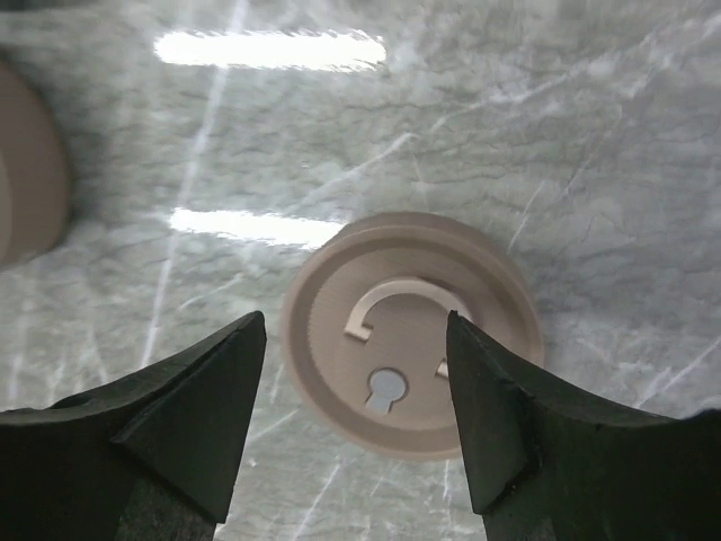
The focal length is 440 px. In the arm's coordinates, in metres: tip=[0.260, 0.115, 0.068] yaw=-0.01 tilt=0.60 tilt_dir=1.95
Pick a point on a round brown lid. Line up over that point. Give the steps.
Round brown lid: pixel (368, 303)
Spot straight below the gripper: (378, 286)
Error right in the image ≈ -0.004 m
Error up in the image ≈ -0.008 m
Image right, in the arm's axes = (cos(yaw), sin(yaw)) = (cos(-0.01), sin(-0.01)) = (1.000, -0.010)
Image up, in the arm's axes = (-sin(yaw), cos(yaw)) = (0.010, 1.000)
Move = error right × image right + error up × image up = -0.004 × (1.000, -0.010) + (-0.008) × (0.010, 1.000) = (-0.004, -0.008) m
Target = tip + move = (0.260, 0.115) + (-0.004, -0.008) = (0.256, 0.107) m
Length of the move = √((-0.004)² + (-0.008)²) = 0.009 m
Lined up to begin with (within 0.02 m)? 0.009 < 0.02, so yes
